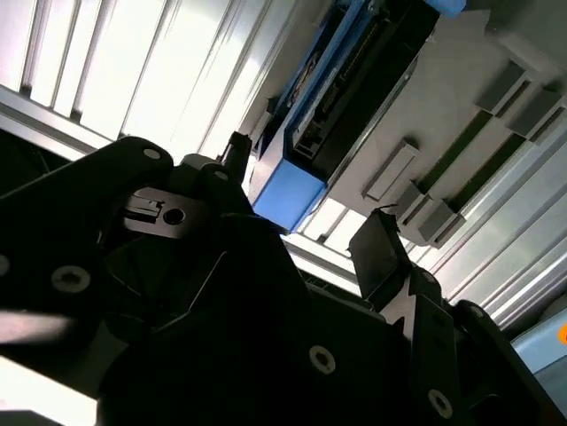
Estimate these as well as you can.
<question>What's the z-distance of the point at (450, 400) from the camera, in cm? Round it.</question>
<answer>7 centimetres or so.</answer>
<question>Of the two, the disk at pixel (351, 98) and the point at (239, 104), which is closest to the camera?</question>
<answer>The closer one is the disk at pixel (351, 98).</answer>
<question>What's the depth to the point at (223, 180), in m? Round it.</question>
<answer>I'd estimate 0.11 metres.</answer>
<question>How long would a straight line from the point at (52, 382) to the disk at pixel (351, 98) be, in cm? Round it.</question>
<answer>Looks like 12 centimetres.</answer>
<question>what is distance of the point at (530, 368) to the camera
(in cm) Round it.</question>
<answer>Somewhere near 37 centimetres.</answer>
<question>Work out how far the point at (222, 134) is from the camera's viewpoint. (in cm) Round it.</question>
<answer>Roughly 29 centimetres from the viewpoint.</answer>
